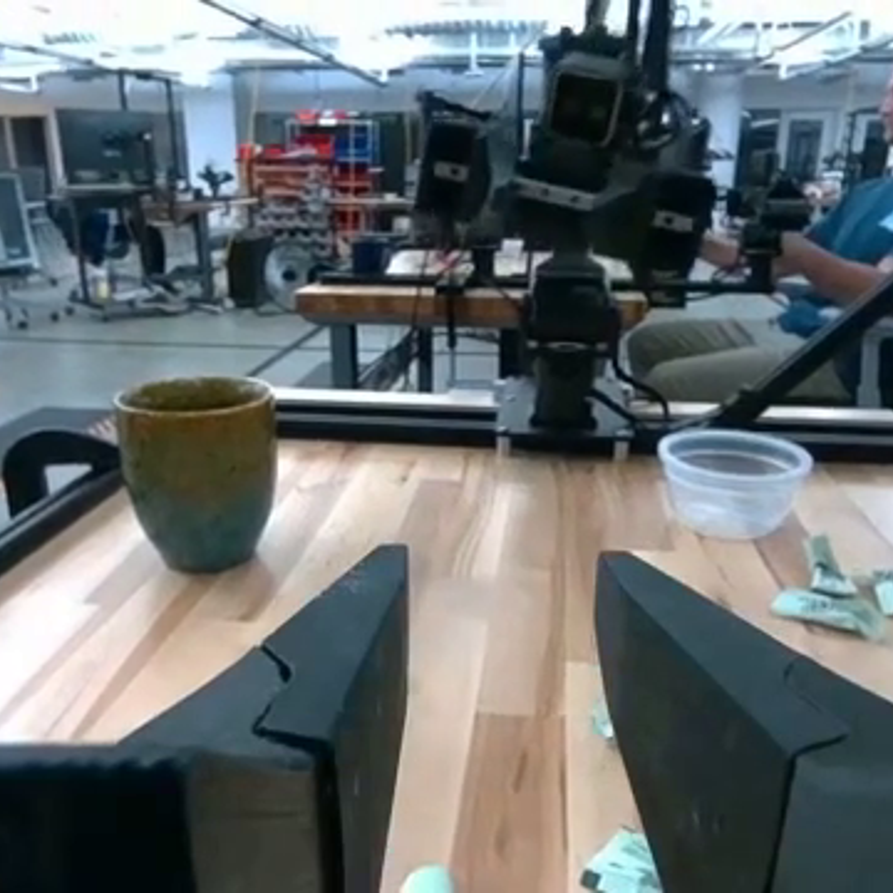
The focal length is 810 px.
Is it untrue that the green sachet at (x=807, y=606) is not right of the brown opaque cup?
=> yes
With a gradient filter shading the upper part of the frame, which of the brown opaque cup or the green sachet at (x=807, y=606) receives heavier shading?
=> the brown opaque cup
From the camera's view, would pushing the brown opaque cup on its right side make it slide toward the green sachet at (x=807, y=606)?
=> no
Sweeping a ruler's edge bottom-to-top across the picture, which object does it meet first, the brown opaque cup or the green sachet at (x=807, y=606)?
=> the green sachet
